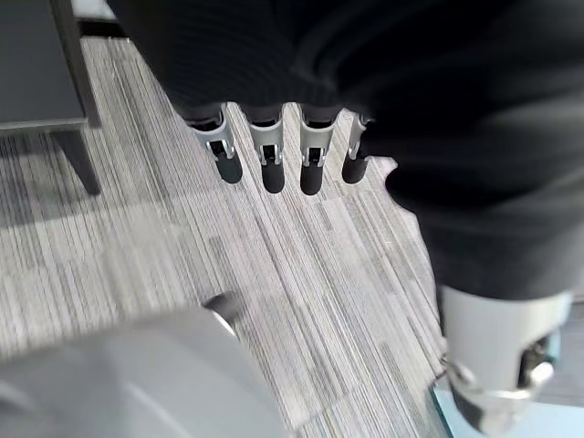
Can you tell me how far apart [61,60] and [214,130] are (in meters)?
0.298

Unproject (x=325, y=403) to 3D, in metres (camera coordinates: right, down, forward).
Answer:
(0.058, 0.358, 0.603)

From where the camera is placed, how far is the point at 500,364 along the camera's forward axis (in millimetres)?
74

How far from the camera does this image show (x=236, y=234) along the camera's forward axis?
26.39 inches

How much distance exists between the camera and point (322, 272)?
0.727m

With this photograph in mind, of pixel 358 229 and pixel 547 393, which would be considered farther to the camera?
pixel 358 229

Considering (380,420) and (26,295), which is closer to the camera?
(26,295)

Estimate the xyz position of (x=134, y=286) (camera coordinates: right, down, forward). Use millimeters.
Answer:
(-314, 97, 547)

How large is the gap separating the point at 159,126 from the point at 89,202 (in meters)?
0.246

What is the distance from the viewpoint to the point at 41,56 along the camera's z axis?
274 mm

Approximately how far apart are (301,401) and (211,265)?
1.123ft

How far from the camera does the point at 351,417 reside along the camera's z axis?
0.615 meters

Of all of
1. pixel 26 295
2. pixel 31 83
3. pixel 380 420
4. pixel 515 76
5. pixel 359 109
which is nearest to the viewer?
pixel 515 76

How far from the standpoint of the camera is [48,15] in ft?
0.820

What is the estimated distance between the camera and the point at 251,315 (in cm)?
61.3

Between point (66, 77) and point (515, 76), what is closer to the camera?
point (515, 76)

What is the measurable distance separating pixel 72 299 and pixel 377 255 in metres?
0.708

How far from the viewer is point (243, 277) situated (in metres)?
0.637

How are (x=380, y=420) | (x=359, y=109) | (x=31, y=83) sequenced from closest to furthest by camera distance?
(x=359, y=109), (x=31, y=83), (x=380, y=420)

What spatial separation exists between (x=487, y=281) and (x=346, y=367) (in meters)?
0.664

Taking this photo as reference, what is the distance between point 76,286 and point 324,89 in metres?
0.616

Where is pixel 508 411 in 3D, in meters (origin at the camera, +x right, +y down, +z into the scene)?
(0.062, 0.052, 0.083)

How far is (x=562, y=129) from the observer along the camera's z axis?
0.140 feet
